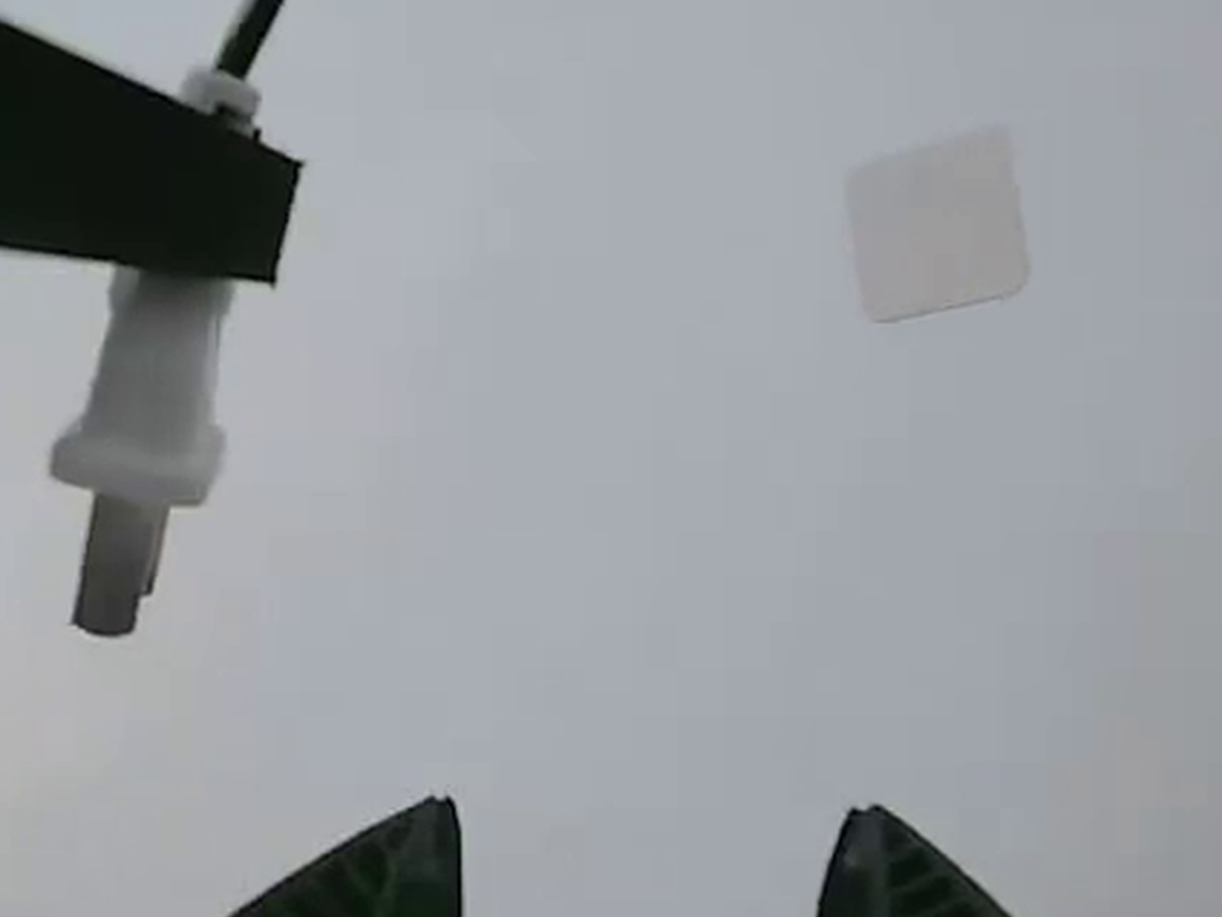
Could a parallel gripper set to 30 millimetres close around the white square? No.
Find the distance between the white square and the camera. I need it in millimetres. 431
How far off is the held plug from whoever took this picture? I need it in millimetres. 113
